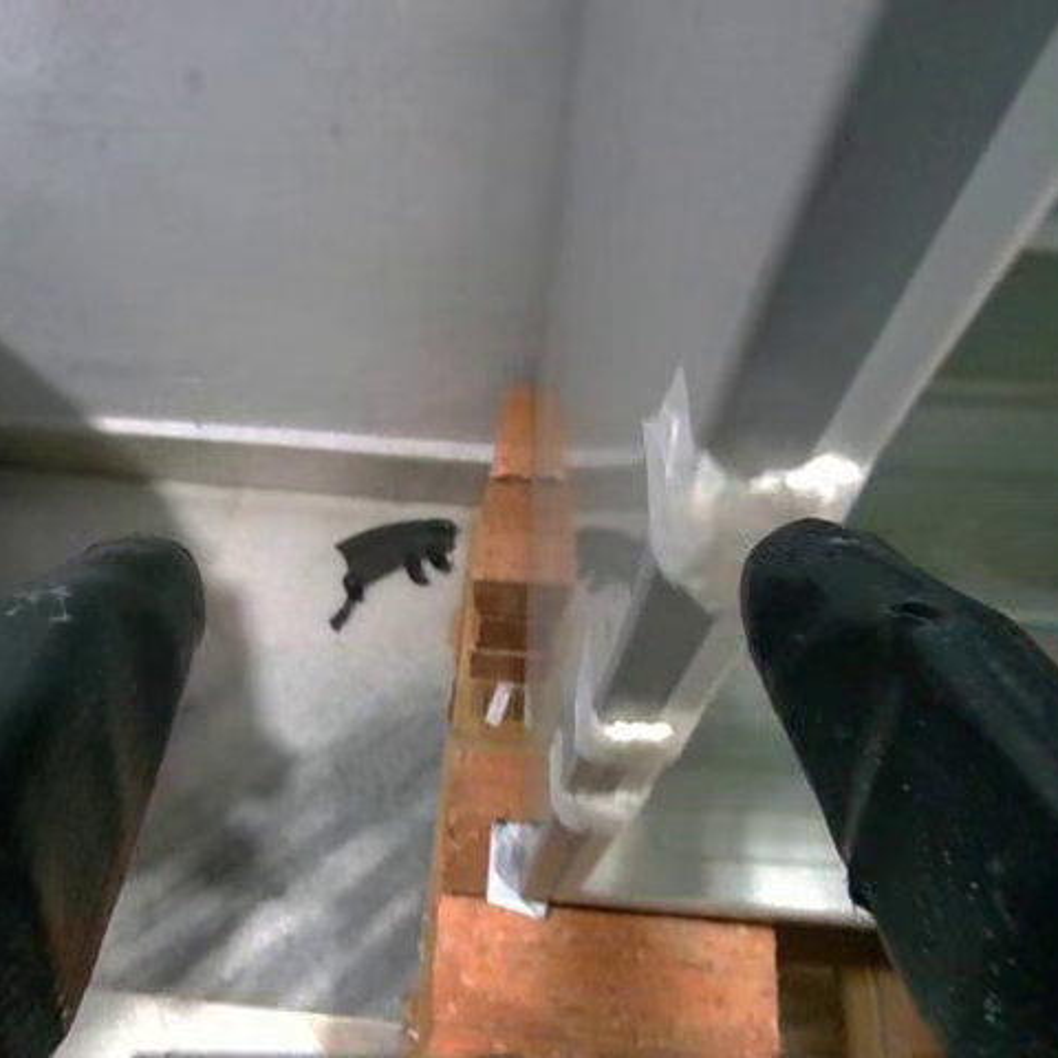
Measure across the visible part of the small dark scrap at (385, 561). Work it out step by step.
True size ≈ 13.0 cm
Opposite edges: (341, 585), (454, 524)
Size in pixels = sqrt((454 - 341)^2 + (585 - 524)^2) = 128 px
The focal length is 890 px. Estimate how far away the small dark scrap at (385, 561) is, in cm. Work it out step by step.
Depth = focal length * true size / size in pixels = 890 * 13.0 / 128 = 90.4 cm
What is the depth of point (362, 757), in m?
0.81
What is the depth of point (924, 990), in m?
0.07
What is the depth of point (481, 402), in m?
0.83
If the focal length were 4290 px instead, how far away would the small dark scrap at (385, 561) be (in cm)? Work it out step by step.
Depth = focal length * true size / size in pixels = 4290 * 13.0 / 128 = 435.7 cm
